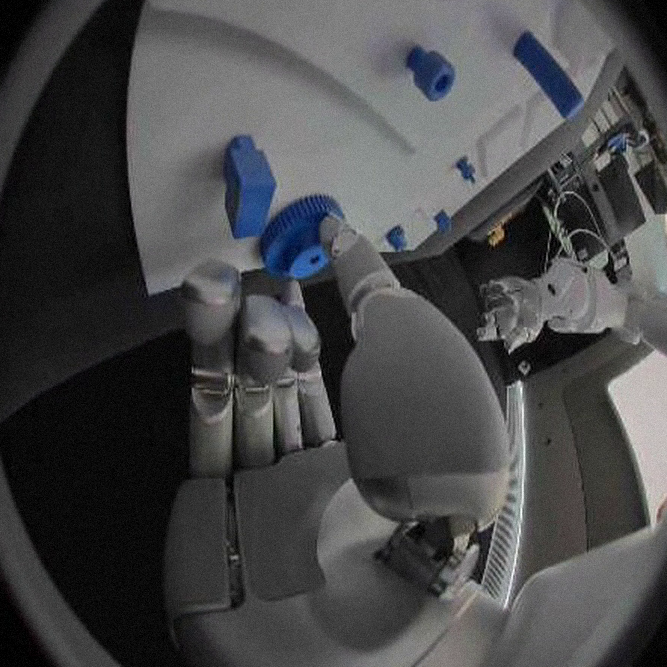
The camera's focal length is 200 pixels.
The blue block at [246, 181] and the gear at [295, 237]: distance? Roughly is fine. 64 mm or so.
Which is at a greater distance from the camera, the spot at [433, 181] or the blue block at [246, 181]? It would be the spot at [433, 181].
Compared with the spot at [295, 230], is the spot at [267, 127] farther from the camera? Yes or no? No
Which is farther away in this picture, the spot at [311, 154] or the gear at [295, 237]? It would be the gear at [295, 237].
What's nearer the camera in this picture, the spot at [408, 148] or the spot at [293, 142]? The spot at [293, 142] is nearer.
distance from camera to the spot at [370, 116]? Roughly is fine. The spot at [370, 116] sits about 75 mm away.
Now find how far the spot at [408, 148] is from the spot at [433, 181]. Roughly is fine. Best guess: 76 mm.
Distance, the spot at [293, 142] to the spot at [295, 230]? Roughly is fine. Best guess: 42 mm.
